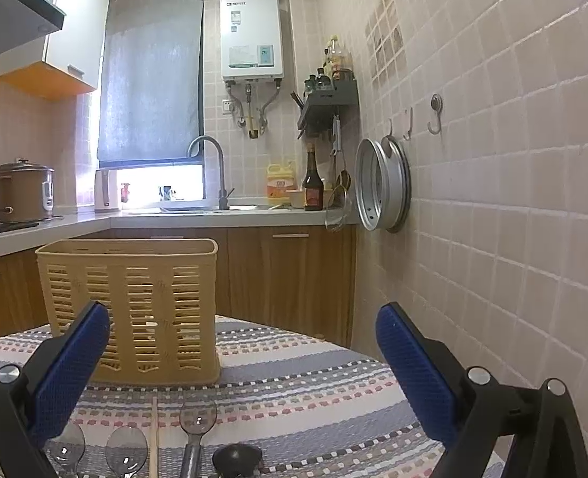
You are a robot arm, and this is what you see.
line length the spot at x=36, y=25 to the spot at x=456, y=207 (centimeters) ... 145.2
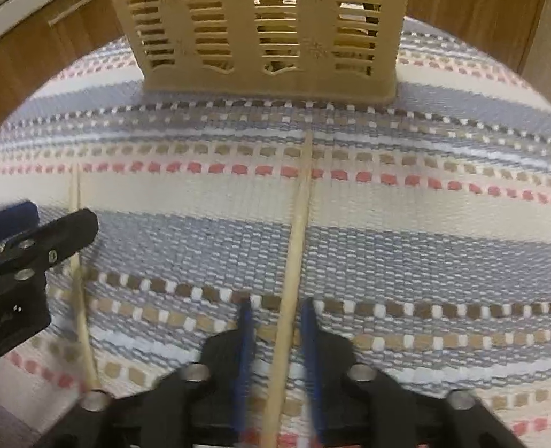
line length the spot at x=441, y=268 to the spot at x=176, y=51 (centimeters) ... 20.1
